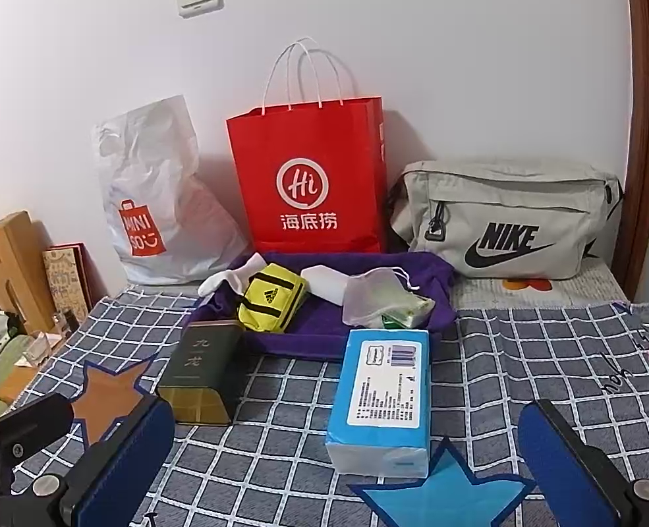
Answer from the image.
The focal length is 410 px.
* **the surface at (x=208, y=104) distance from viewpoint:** 71.9 cm.
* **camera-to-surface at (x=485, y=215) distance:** 57.5 cm.
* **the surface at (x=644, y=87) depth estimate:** 49.6 cm.
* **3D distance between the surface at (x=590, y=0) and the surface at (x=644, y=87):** 18.0 cm.
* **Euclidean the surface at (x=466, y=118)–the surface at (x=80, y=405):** 75.5 cm.
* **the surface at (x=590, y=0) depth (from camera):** 48.4 cm.
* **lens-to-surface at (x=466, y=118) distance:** 64.6 cm.
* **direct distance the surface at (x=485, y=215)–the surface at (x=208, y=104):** 54.0 cm.
